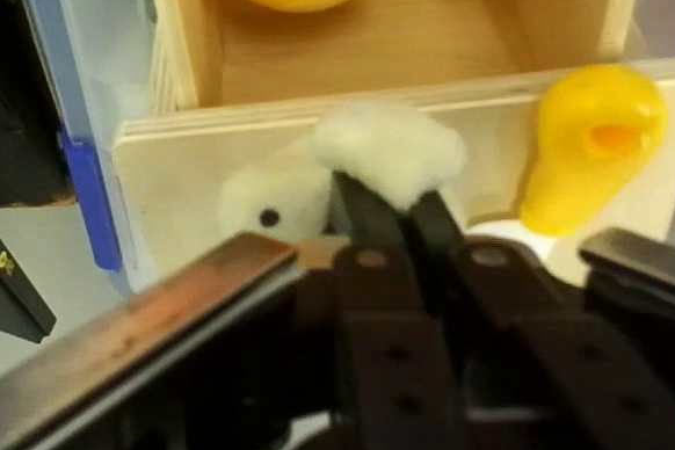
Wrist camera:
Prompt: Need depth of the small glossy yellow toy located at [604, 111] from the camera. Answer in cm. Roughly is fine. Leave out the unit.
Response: 19

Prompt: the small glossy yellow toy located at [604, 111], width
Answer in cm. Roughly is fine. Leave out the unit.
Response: 3

